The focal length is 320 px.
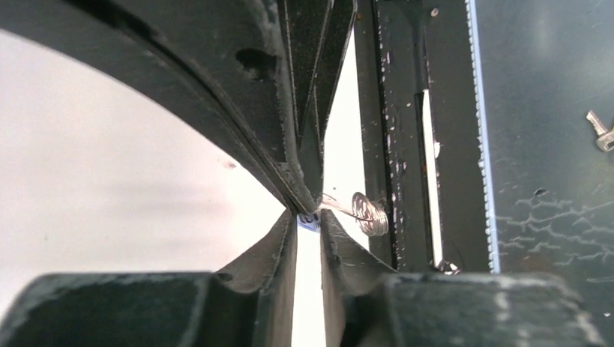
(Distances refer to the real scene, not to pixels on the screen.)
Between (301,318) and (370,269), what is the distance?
0.42 meters

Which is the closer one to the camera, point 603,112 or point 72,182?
point 603,112

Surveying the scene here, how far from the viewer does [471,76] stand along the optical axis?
424 millimetres

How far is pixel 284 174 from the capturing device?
0.341 ft

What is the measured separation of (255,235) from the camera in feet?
1.55

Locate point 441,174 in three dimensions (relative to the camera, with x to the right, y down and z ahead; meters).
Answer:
(0.179, 0.001, 0.426)

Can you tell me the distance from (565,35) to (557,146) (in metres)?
0.14

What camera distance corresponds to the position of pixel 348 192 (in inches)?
17.80

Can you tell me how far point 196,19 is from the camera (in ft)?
0.17

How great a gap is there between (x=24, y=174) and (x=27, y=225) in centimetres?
8.5

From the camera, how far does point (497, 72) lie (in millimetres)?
419

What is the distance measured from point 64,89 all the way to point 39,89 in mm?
50

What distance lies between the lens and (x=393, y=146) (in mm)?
439

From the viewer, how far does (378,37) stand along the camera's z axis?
0.45m

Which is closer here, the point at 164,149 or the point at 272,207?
the point at 272,207

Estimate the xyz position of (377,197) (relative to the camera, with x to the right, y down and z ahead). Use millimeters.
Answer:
(98, 33, 446)

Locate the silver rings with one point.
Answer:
(369, 214)
